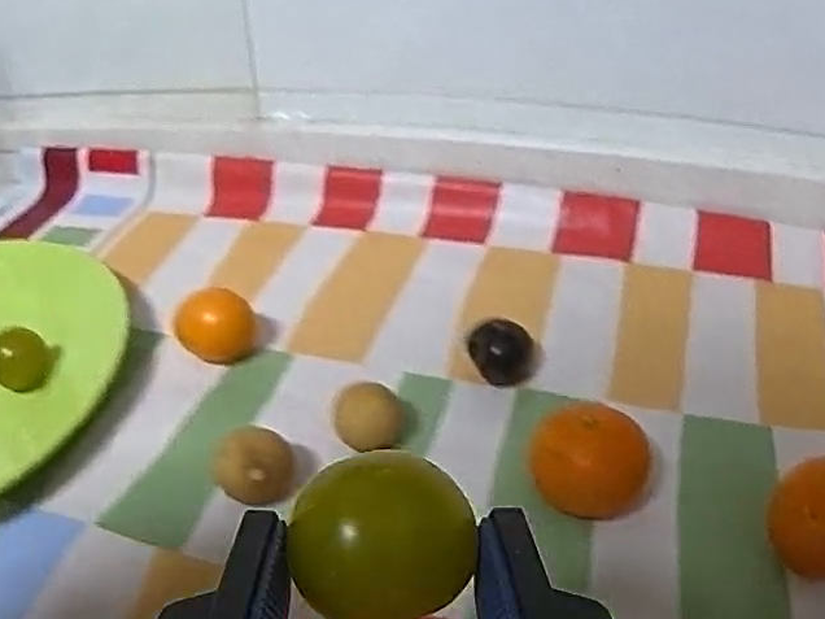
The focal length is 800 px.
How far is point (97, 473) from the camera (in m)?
0.300
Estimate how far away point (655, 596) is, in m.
0.240
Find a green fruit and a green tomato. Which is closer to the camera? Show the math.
Green fruit: at (20, 358), depth ≈ 32.5 cm
Green tomato: at (380, 546), depth ≈ 11.2 cm
Depths: 11.2 < 32.5
Answer: green tomato
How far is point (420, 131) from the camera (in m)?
0.441
